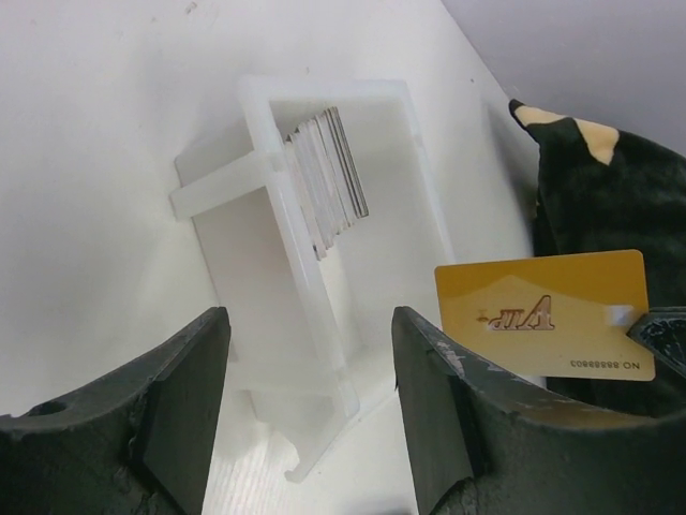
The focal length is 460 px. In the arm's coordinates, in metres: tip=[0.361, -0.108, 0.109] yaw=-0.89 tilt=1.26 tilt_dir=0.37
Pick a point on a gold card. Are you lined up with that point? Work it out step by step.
Gold card: at (540, 313)
Spot straight below the gripper: (163, 337)
Offset right in the picture ≈ 0.107 m
Offset up in the picture ≈ 0.007 m
Picture right, in the arm's axes = (cos(yaw), sin(yaw)) = (cos(-0.89), sin(-0.89)) = (0.629, -0.777)
Picture up, in the arm's axes = (-sin(yaw), cos(yaw)) = (0.777, 0.629)
Move = offset right × picture right + offset up × picture up = 0.107 × (0.629, -0.777) + 0.007 × (0.777, 0.629) = (0.073, -0.079) m
Goal = tip + move = (0.361, -0.108) + (0.073, -0.079) = (0.434, -0.187) m
Distance to move = √(0.073² + (-0.079)²) = 0.108 m
Lined up (within 0.02 m)? 0.108 ≥ 0.02, so no
